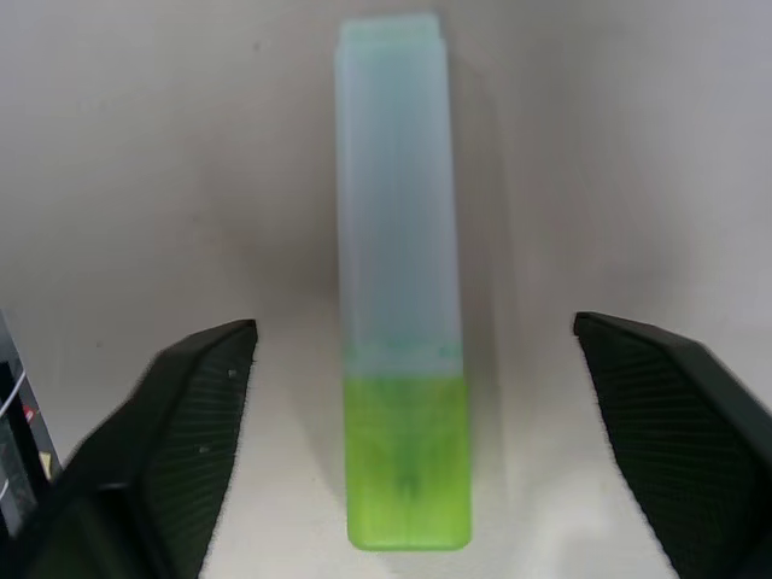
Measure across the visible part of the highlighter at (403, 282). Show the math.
Real size ≈ 2.3 cm
Edge pixels: (339, 285), (457, 281)
Size in pixels = sqrt((457 - 339)^2 + (285 - 281)^2) = 118 px
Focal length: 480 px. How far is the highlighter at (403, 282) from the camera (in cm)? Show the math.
Distance from the camera = focal length * real size / size in pixels = 480 * 2.3 / 118 = 9.4 cm
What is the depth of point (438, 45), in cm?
9.7
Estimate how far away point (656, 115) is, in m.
0.106
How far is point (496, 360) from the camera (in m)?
0.103
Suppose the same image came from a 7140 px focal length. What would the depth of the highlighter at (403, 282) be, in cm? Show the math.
Distance from the camera = focal length * real size / size in pixels = 7140 * 2.3 / 118 = 139.2 cm
